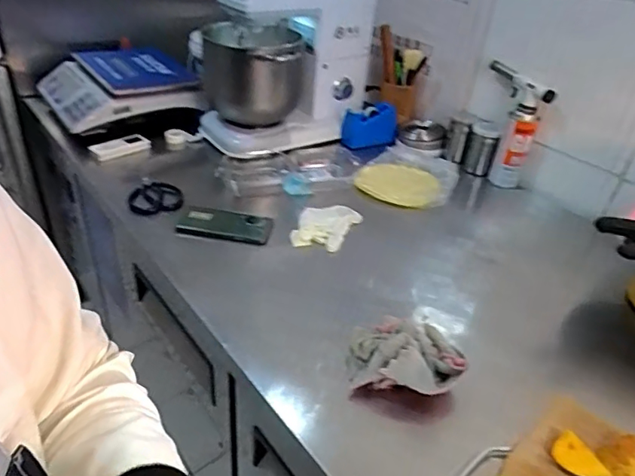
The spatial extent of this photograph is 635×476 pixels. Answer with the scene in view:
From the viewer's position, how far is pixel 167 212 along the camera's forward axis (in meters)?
0.930

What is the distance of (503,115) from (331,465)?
838 mm

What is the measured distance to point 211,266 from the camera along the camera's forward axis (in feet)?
2.714

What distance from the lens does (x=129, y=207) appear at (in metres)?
0.932

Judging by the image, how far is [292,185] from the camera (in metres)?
1.048

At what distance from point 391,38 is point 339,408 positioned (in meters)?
0.906

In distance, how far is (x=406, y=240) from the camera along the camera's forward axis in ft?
3.138

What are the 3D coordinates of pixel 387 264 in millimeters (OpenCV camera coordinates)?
(122, 47, 876)

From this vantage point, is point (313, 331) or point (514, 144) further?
point (514, 144)

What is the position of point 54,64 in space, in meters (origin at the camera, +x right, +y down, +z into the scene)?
(-0.663, -0.438, 1.263)

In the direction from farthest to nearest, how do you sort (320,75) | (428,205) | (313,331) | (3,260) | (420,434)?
(320,75)
(428,205)
(313,331)
(420,434)
(3,260)

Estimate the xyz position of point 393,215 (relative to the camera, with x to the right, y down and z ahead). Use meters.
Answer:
(0.156, -0.046, 1.027)

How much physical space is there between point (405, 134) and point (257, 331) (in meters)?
0.698

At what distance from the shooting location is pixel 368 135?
122.0 cm

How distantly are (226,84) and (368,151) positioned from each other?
0.358m

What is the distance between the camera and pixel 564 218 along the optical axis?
1035 mm

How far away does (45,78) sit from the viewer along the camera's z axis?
1.232m

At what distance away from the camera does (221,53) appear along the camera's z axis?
1.044 meters

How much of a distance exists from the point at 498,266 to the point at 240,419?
50.4cm

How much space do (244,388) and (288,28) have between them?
0.811 metres

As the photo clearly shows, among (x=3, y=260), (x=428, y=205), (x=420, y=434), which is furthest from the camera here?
(x=428, y=205)

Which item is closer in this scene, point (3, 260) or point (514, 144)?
point (3, 260)

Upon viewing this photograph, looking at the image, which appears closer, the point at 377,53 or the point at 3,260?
the point at 3,260
